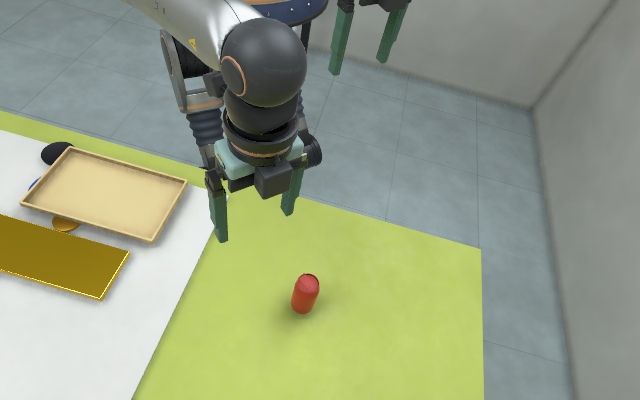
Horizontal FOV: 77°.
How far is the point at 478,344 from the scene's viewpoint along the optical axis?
702mm

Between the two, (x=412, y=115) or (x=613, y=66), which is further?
(x=412, y=115)

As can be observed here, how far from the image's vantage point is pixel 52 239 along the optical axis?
672mm

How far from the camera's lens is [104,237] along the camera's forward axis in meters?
0.70

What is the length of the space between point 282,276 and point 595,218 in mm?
1430

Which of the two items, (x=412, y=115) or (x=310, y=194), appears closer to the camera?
(x=310, y=194)

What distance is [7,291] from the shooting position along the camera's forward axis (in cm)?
62.4

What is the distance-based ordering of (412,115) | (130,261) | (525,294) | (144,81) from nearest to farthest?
(130,261) < (525,294) < (144,81) < (412,115)

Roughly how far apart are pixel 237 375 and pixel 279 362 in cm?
6.6

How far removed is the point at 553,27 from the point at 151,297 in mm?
2234

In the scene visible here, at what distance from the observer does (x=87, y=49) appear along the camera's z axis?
6.855 ft

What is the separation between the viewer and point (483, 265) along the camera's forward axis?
168.9 centimetres

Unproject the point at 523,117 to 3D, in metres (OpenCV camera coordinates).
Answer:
(1.189, -0.482, 2.352)

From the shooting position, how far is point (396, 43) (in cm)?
227.0

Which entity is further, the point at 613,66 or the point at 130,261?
the point at 613,66

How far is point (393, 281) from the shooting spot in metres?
0.75

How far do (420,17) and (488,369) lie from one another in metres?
1.72

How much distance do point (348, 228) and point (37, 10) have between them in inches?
94.71

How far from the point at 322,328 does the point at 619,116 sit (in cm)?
160.7

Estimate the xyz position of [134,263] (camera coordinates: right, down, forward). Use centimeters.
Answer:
(-31.5, 10.8, 68.3)

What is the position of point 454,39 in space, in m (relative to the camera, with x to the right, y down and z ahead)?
(0.728, -0.868, 2.178)

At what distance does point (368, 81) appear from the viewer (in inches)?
91.20

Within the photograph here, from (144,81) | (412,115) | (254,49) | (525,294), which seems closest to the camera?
(254,49)
